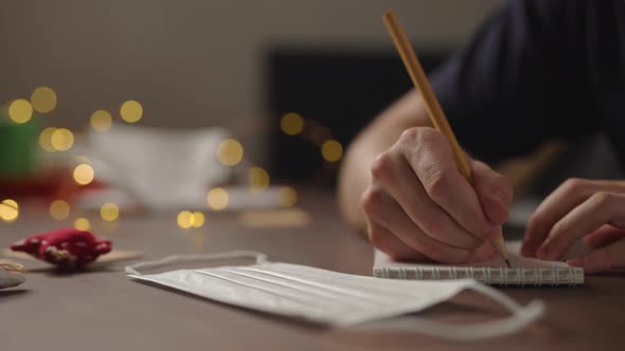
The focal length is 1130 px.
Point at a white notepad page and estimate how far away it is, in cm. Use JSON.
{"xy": [485, 270], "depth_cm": 64.3}
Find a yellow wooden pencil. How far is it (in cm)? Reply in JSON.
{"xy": [431, 104], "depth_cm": 67.7}
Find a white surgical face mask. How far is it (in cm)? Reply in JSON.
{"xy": [333, 296], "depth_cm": 57.1}
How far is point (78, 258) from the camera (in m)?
0.711
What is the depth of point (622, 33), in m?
0.981
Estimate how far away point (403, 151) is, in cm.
70.4
